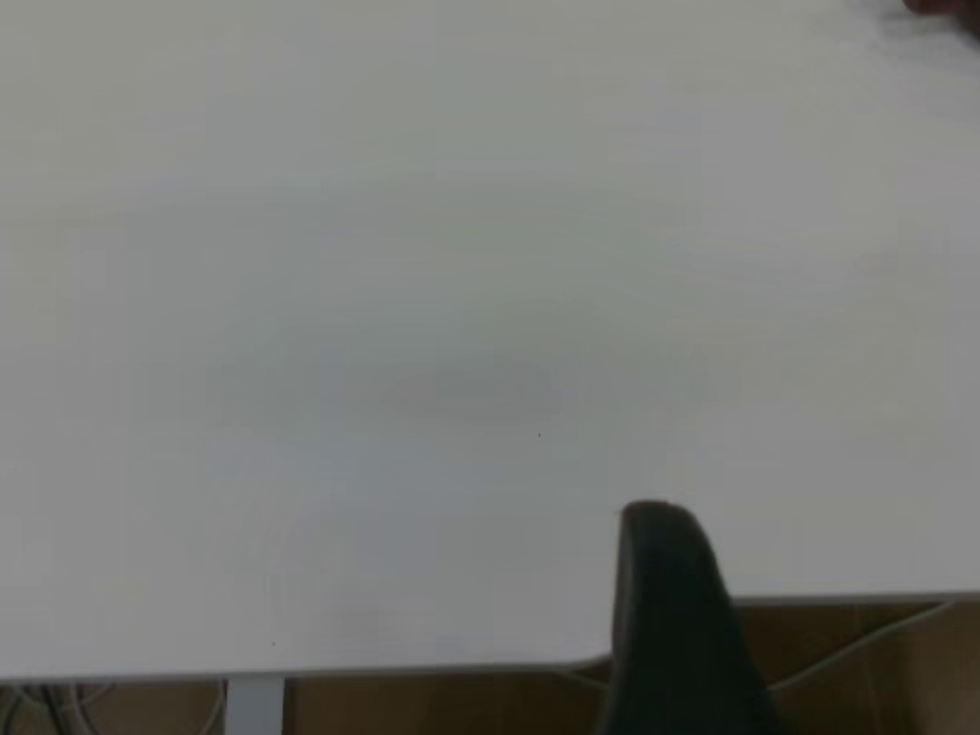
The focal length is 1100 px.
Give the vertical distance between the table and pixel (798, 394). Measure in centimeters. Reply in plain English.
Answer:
Relative to the table, the height of pixel (798, 394) is 0.0 cm.
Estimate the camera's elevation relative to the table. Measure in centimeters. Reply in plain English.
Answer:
The lens's height over the table is 47.5 cm.
